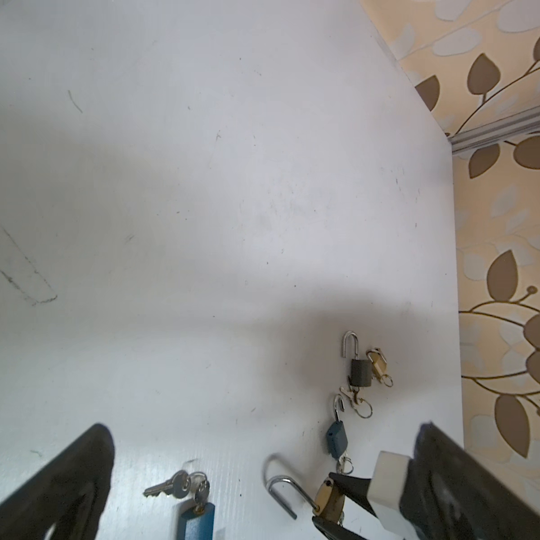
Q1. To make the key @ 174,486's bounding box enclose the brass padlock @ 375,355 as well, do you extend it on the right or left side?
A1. right

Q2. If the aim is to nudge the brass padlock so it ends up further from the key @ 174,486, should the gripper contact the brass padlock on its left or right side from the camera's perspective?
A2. left

